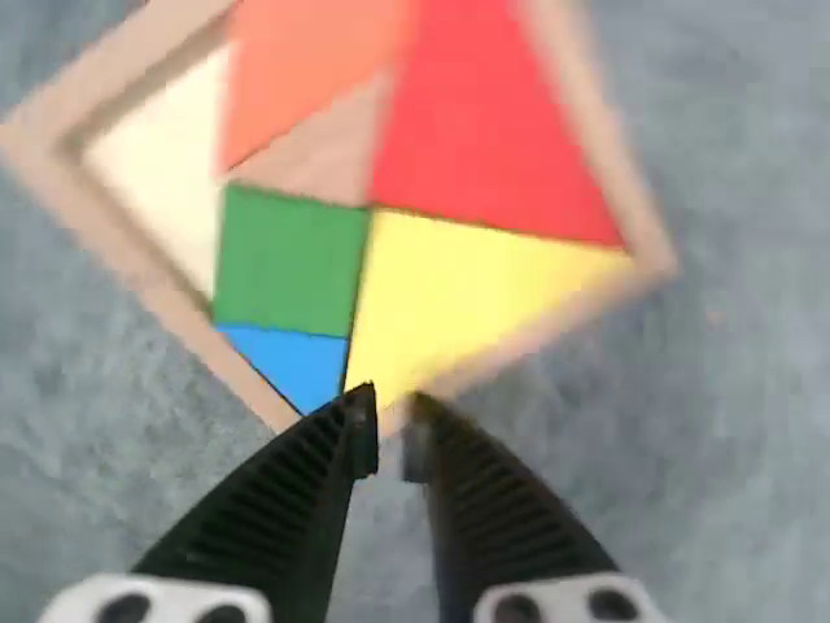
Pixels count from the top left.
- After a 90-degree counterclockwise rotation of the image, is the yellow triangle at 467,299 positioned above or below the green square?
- Above.
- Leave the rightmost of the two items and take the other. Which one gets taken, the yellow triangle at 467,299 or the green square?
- The green square.
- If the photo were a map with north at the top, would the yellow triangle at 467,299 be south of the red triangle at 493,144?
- Yes.
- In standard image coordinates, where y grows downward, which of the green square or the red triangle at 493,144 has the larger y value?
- The green square.
